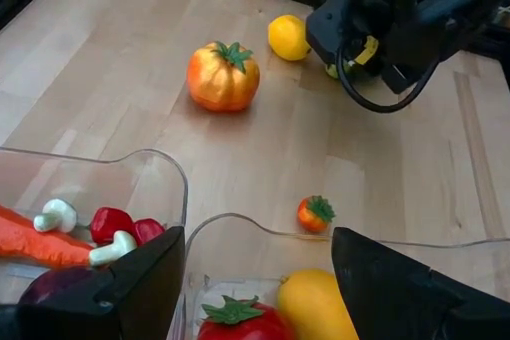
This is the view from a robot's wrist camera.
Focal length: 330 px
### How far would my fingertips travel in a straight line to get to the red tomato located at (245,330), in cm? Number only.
11.8

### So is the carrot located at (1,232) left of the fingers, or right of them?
left

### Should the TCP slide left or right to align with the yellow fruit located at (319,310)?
right

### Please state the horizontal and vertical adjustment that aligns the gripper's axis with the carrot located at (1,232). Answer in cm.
left by 18.8; down by 6.4

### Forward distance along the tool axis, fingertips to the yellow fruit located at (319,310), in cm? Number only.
9.4

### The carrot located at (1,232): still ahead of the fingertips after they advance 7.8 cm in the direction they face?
yes

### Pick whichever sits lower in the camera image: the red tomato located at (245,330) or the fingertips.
the red tomato located at (245,330)

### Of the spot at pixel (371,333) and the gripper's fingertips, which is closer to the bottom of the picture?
the spot at pixel (371,333)

